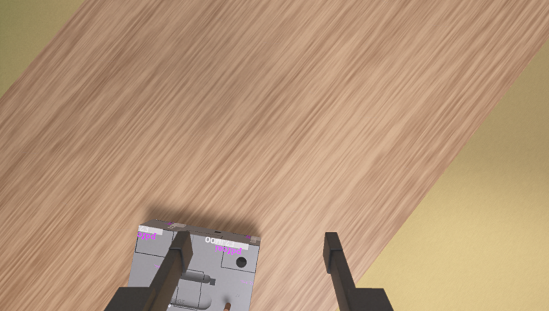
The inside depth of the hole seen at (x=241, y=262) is 1.8 centimetres.
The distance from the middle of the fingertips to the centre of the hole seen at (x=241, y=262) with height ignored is 6.7 centimetres.
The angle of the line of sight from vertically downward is 2°.
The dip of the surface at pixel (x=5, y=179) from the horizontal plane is 0°.
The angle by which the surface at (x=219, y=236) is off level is 89°.
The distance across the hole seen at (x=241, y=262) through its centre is 1.3 centimetres.
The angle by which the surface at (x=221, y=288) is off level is 0°.
